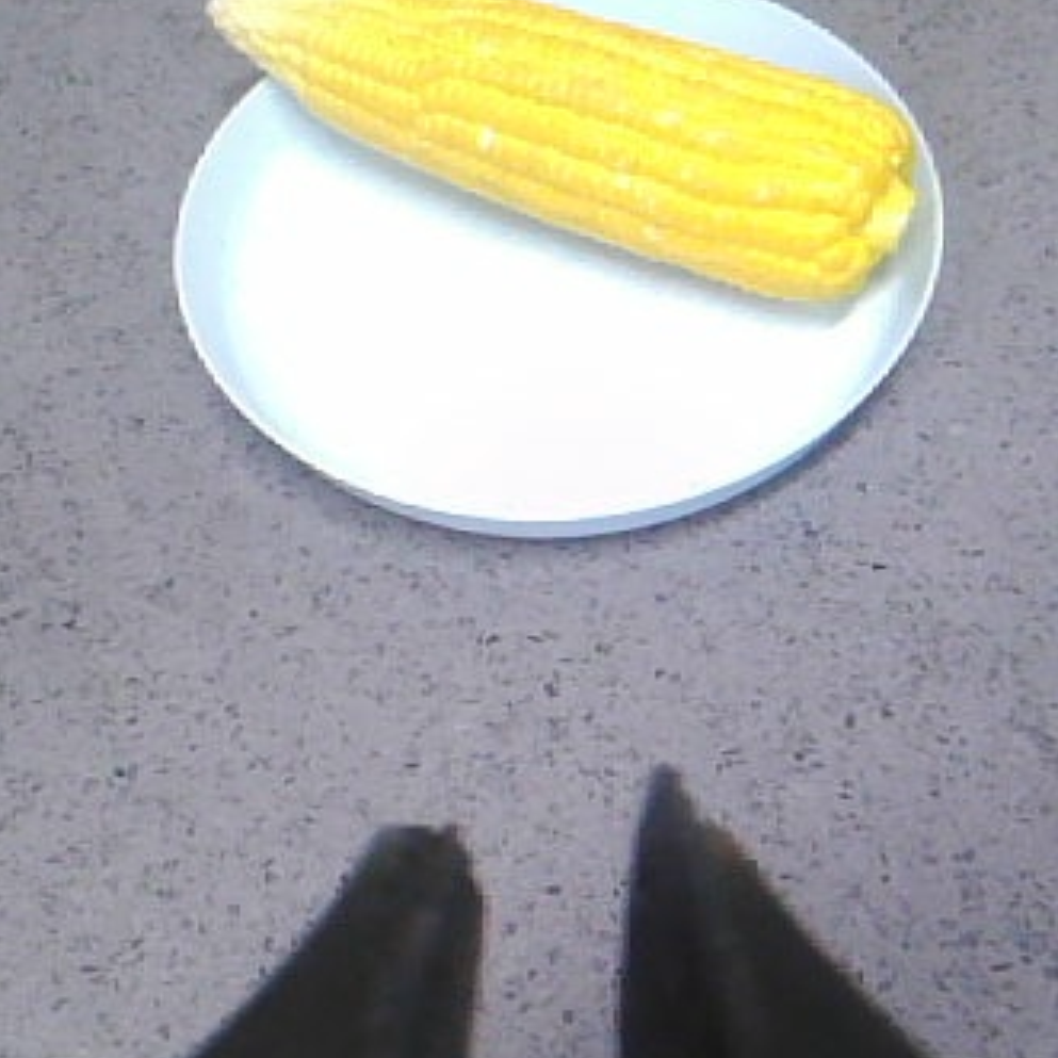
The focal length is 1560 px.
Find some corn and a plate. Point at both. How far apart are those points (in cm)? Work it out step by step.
Corn: at (749, 171), depth ≈ 34.7 cm
Plate: at (484, 369), depth ≈ 37.1 cm
Difference in the image plane ≈ 7.2 cm
Depth difference = 37.1 − 34.7 = 2.4 cm
Straight-line distance = √(difference in the image plane² + depth difference²) = √(7.2² + 2.4²) = 7.6 cm
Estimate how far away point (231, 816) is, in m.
0.32
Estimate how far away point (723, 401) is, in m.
0.36
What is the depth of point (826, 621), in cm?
33.1
